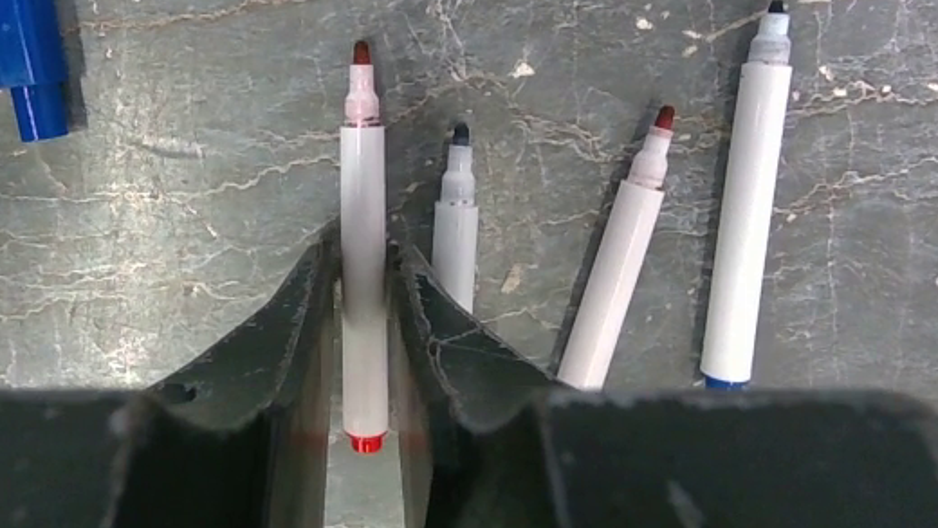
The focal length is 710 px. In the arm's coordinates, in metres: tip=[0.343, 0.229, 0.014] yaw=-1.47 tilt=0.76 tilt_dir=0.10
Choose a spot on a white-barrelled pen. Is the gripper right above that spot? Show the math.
White-barrelled pen: pixel (361, 136)
Spot straight below the gripper: (362, 267)
Error right in the picture ≈ 0.000 m
Error up in the picture ≈ 0.028 m
Picture right, in the arm's axes = (cos(yaw), sin(yaw)) = (cos(-1.47), sin(-1.47)) = (0.101, -0.995)
Picture up, in the arm's axes = (-sin(yaw), cos(yaw)) = (0.995, 0.101)
Move = error right × picture right + error up × picture up = 0.000 × (0.101, -0.995) + 0.028 × (0.995, 0.101) = (0.028, 0.003) m
New position = tip + move = (0.343, 0.229) + (0.028, 0.003) = (0.371, 0.232) m
Length of the move = √(0.028² + 0.003²) = 0.028 m
Lined up (within 0.02 m)? 0.028 ≥ 0.02, so no
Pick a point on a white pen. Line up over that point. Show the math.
White pen: pixel (762, 100)
Spot straight below the gripper: (362, 267)
Error right in the picture ≈ 0.080 m
Error up in the picture ≈ 0.036 m
Picture right, in the arm's axes = (cos(yaw), sin(yaw)) = (cos(-1.47), sin(-1.47)) = (0.101, -0.995)
Picture up, in the arm's axes = (-sin(yaw), cos(yaw)) = (0.995, 0.101)
Move = error right × picture right + error up × picture up = 0.080 × (0.101, -0.995) + 0.036 × (0.995, 0.101) = (0.044, -0.076) m
New position = tip + move = (0.343, 0.229) + (0.044, -0.076) = (0.387, 0.153) m
Length of the move = √(0.044² + (-0.076)²) = 0.088 m
Already lined up (within 0.02 m)? 0.088 ≥ 0.02, so no
